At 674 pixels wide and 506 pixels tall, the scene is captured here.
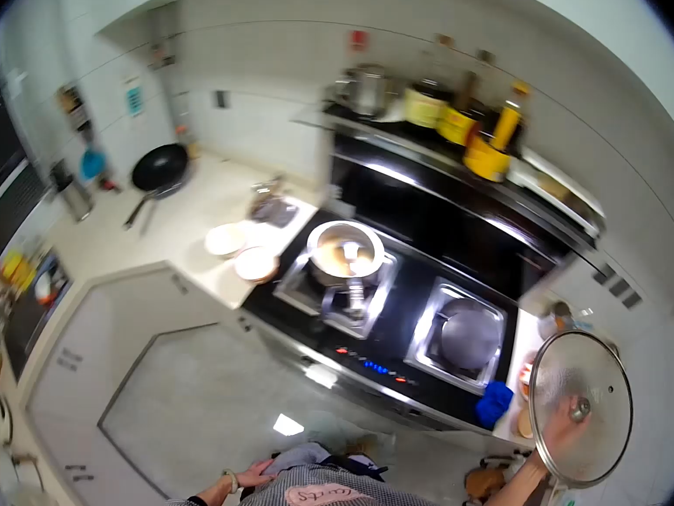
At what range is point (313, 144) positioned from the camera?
76.4cm

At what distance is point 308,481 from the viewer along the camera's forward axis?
296mm

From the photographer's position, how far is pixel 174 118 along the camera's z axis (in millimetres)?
1016

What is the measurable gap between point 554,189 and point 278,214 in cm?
89.3

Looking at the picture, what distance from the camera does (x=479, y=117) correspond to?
1.657 ft

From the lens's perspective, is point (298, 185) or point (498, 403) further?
point (298, 185)

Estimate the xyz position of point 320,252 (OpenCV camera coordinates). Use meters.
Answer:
(-0.046, -0.001, 0.764)

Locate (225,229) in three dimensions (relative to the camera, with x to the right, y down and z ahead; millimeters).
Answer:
(-392, -87, 890)

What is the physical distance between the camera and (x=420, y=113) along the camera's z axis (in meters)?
0.57

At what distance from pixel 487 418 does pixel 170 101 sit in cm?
180.9

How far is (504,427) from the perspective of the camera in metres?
0.58

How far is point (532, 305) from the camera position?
834 millimetres

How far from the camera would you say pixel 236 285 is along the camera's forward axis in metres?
0.77

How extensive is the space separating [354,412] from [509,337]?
884mm

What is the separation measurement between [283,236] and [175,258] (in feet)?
1.31

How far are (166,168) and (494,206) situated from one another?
4.442 ft

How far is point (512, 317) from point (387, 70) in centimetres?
89.7

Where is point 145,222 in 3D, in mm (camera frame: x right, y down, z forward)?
(-813, -139, 928)

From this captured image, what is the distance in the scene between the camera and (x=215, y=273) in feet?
2.58

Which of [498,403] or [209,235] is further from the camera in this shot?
[209,235]
